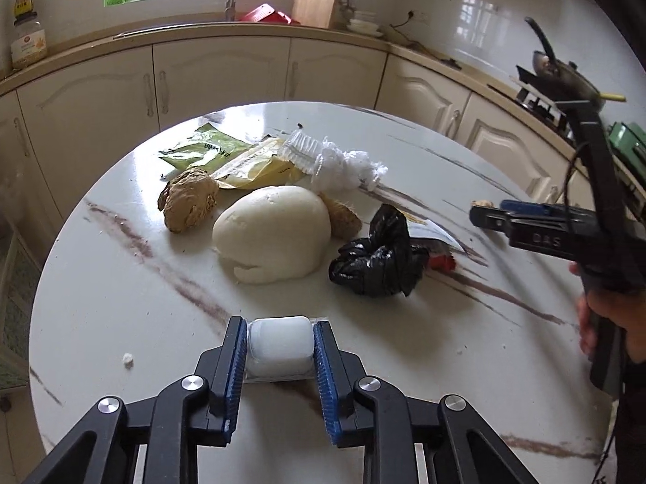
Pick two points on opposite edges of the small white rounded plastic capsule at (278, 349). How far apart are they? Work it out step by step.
Real size ≈ 2.7 cm
Opposite edges: (276, 317), (280, 381)
Size in pixels = sqrt((280 - 276)^2 + (381 - 317)^2) = 64 px
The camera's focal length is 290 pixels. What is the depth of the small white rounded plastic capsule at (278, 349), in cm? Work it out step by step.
Depth = focal length * real size / size in pixels = 290 * 2.7 / 64 = 12.2 cm
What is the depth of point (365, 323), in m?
0.146
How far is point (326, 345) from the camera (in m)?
0.102
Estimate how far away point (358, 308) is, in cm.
15.2
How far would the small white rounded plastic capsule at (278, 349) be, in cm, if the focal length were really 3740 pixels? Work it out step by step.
Depth = focal length * real size / size in pixels = 3740 * 2.7 / 64 = 157.8 cm
